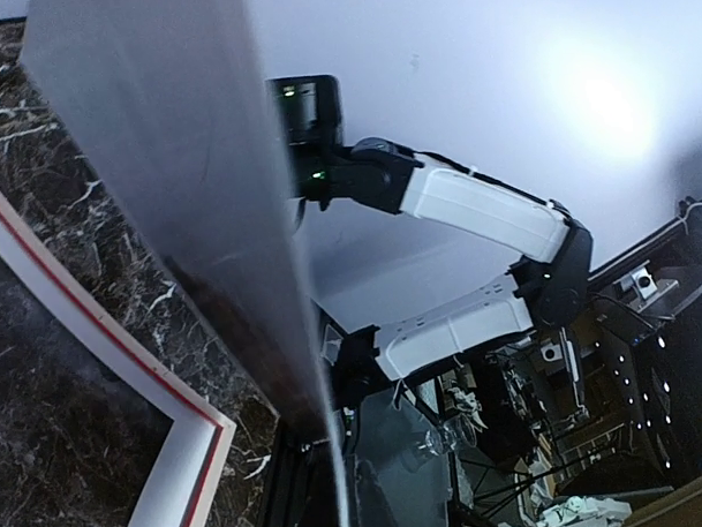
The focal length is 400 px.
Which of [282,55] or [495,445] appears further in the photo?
[495,445]

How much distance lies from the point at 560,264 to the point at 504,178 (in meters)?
0.265

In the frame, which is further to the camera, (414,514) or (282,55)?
(414,514)

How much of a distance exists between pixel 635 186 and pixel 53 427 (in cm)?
87.9

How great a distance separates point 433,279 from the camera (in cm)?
70.3

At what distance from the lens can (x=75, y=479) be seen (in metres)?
0.239

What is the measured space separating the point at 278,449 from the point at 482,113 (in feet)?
1.811

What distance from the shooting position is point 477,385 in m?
3.428

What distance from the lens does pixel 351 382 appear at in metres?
0.491

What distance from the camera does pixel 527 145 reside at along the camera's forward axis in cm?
56.5

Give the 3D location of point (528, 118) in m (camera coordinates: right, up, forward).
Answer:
(0.275, 0.224, 0.543)

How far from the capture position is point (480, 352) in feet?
1.476

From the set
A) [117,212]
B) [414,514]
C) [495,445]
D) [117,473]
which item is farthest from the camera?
[495,445]

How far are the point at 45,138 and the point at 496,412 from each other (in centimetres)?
353.5

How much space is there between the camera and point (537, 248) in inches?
14.98

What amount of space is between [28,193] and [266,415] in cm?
39.7

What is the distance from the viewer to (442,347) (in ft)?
1.502

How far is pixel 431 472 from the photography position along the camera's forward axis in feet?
2.512

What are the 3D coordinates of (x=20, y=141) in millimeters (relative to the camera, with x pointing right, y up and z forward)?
(-386, 145, 334)

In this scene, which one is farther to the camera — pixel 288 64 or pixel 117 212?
pixel 288 64

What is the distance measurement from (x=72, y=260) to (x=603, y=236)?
0.819 m

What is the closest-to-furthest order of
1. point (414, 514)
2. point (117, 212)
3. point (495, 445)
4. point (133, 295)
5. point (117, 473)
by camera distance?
point (117, 473) < point (133, 295) < point (117, 212) < point (414, 514) < point (495, 445)

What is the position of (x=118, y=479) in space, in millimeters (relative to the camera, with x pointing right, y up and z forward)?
(-205, -192, 272)
